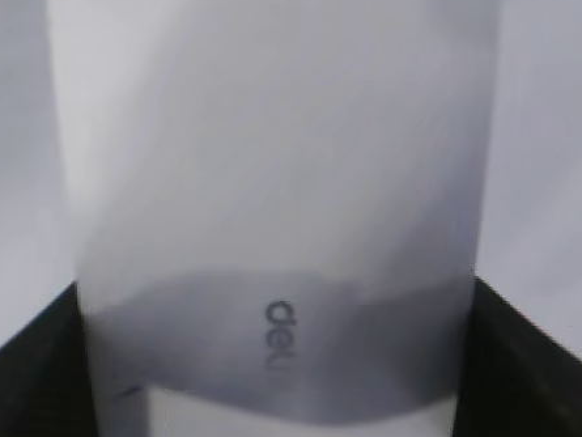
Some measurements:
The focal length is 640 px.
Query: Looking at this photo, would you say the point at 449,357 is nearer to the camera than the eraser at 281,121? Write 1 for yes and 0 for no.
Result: 0
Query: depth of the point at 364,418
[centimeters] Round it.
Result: Approx. 11 centimeters
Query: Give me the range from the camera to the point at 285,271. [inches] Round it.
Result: Approx. 4 inches
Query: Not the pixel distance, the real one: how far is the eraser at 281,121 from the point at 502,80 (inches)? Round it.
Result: Approx. 7 inches
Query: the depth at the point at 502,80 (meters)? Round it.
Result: Approx. 0.25 meters
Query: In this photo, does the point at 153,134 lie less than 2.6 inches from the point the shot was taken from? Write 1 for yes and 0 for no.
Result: 0
